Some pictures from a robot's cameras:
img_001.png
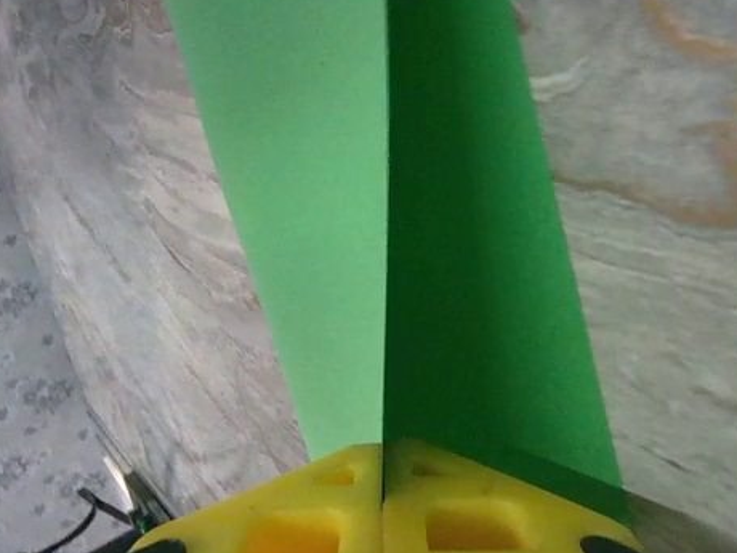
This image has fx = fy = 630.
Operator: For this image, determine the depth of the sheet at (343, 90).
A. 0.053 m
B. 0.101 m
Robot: B
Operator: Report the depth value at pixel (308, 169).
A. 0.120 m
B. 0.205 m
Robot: A
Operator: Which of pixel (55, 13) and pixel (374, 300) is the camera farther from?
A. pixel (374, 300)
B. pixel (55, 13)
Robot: B
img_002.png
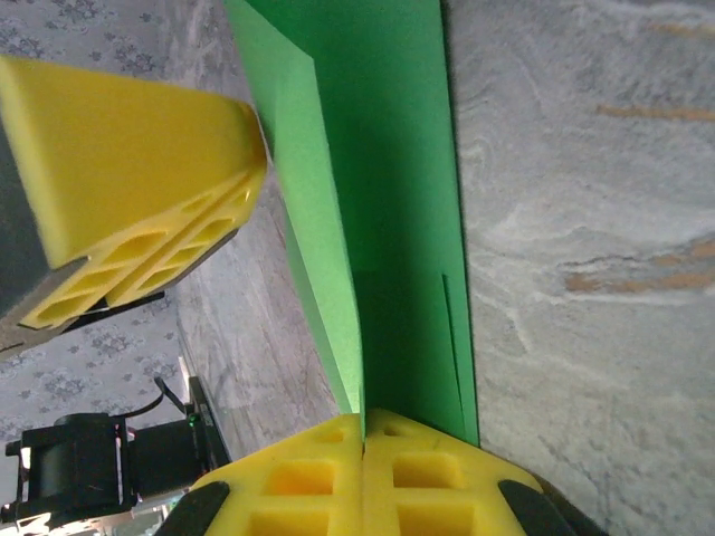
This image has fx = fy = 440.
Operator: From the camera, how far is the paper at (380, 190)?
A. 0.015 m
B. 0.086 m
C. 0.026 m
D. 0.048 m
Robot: B
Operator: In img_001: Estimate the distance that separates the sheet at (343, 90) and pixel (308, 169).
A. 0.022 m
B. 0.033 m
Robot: A
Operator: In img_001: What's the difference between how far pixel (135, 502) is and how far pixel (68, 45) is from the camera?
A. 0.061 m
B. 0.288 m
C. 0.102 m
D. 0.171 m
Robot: B
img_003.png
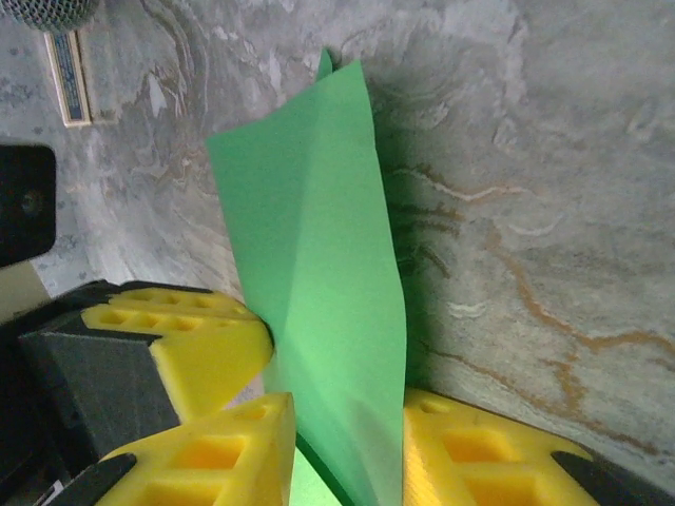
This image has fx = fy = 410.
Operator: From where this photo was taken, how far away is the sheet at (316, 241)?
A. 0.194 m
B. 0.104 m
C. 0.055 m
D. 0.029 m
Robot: B
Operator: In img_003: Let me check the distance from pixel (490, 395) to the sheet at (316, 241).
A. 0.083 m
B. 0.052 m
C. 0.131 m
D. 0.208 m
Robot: B
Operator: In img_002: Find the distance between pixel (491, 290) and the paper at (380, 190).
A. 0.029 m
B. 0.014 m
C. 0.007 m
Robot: A
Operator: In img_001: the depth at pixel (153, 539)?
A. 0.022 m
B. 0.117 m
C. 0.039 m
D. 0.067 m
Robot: D
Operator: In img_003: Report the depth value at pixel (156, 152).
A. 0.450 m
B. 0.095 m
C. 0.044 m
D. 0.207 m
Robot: D
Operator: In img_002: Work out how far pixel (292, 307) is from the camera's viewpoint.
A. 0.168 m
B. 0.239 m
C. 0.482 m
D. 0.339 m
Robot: A
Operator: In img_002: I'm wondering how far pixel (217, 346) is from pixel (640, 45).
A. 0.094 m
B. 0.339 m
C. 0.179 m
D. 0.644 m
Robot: B
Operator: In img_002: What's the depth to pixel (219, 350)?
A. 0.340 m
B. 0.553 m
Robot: A
